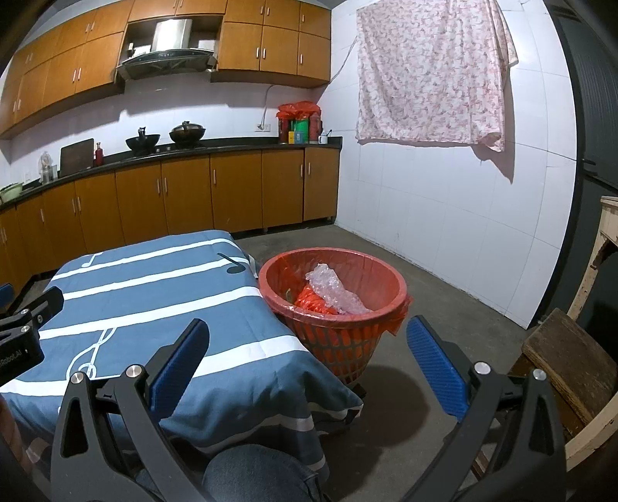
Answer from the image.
Prompt: How much greater is the camera distance to pixel [148, 172] than to pixel [391, 410]? Reply in plain English.
Response: That's about 0.76 m.

Prompt: how far away is pixel [465, 217] from the camera in this shot
Reply in plain English.
Response: Around 1.19 m.

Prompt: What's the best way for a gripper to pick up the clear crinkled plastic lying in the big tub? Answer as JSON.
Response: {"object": "clear crinkled plastic", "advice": "Pinch a bunched fold gently, lift straight up, and check that it isn't snagging on the orange-red material beneath it."}

Prompt: Relative to the camera, is pixel [118, 203] nearer than pixel [377, 97]?
Response: Yes.

Prompt: Say the depth of the red plastic basket at [390, 282]. Reply in plain English.
Response: I'd estimate 0.48 m.

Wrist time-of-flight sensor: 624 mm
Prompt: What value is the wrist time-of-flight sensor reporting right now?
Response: 624 mm

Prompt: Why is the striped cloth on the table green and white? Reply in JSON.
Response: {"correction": "The striped cloth is blue and white, not green and white."}

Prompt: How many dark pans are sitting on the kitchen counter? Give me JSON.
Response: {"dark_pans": 2}

